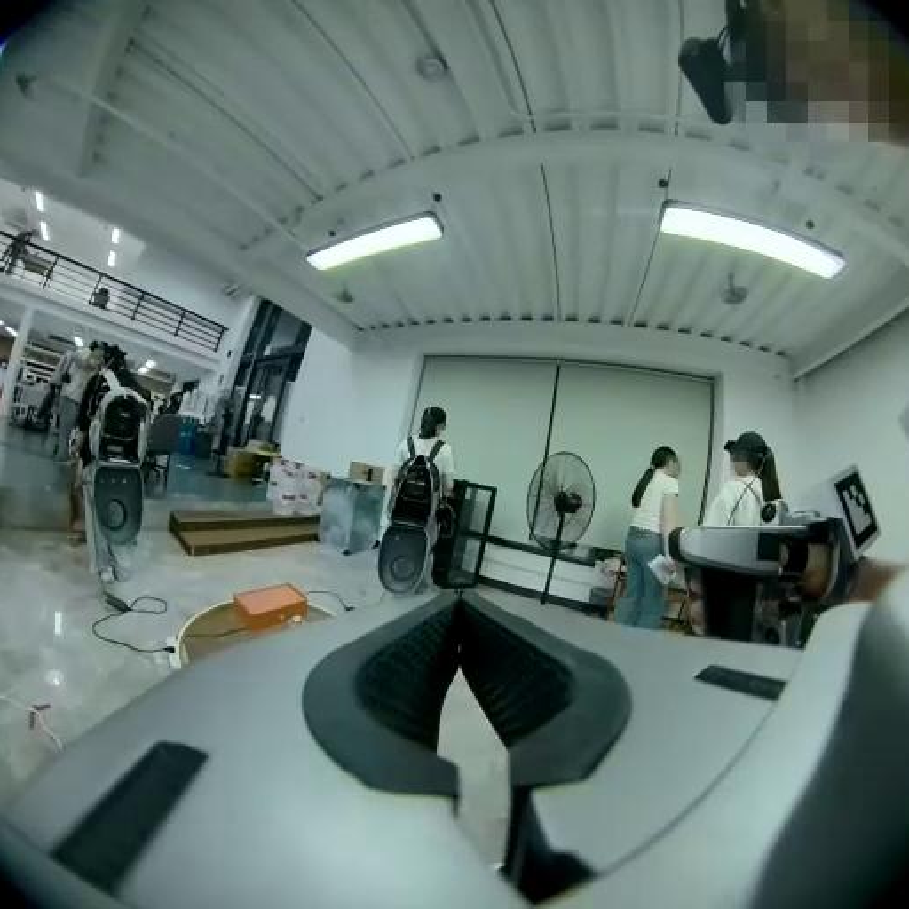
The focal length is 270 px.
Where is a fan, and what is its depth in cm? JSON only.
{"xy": [563, 490], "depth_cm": 204.8}
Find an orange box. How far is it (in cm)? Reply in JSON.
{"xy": [267, 608], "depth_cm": 77.0}
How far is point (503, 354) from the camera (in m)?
3.067
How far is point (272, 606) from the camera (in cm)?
79.2
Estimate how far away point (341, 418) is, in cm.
380.7
